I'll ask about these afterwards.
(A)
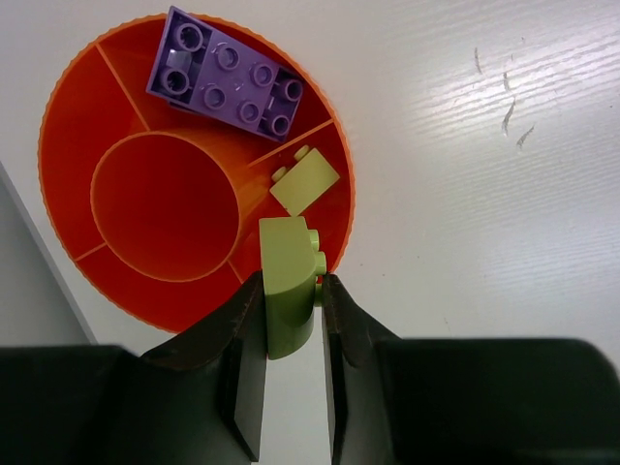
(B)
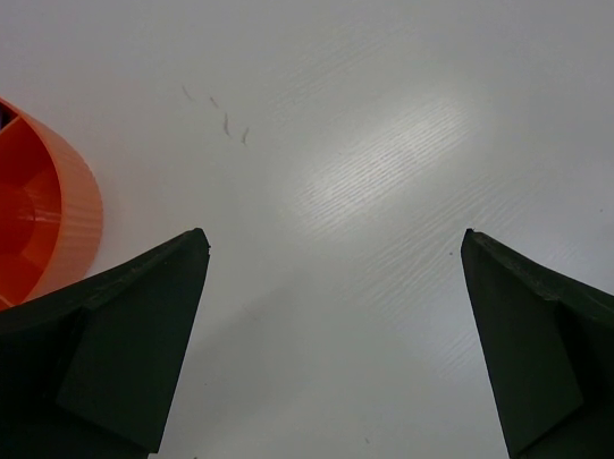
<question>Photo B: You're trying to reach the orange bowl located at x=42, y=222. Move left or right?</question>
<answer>Left.</answer>
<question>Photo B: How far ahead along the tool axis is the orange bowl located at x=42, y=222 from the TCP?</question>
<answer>97 mm.</answer>
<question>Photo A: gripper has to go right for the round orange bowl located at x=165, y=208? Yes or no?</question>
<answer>No.</answer>
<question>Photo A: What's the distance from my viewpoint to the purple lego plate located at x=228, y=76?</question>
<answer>149 mm.</answer>
